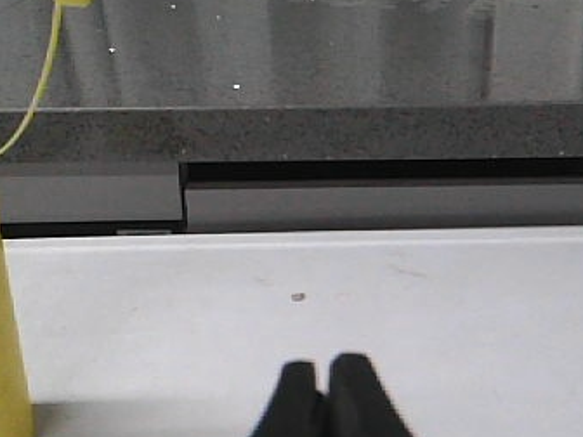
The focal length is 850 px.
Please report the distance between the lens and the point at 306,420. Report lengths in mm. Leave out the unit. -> 94
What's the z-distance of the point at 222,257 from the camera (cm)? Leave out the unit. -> 57.8
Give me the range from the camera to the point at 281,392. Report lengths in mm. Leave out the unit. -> 102
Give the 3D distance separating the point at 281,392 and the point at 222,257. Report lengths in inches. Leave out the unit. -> 18.8
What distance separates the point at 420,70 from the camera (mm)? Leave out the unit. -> 645
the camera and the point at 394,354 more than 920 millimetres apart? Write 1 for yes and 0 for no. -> 0
